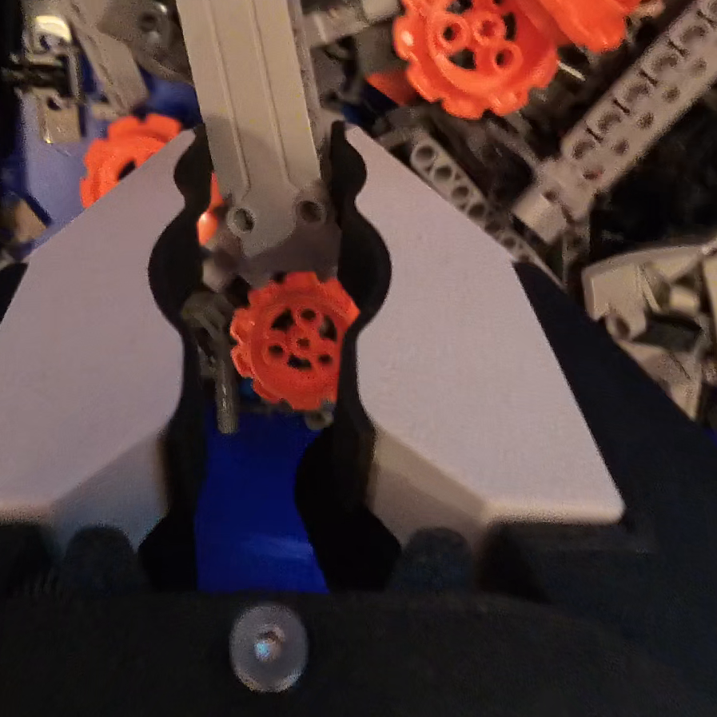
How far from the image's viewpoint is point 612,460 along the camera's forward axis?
0.248 ft

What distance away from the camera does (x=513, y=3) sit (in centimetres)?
13.6

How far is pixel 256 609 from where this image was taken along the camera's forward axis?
0.06m

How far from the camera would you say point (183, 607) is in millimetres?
57

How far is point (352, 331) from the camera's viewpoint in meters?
0.09

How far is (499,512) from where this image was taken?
0.07 metres

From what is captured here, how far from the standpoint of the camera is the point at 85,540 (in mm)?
62

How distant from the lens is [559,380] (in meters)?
0.08

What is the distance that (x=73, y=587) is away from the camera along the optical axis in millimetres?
60
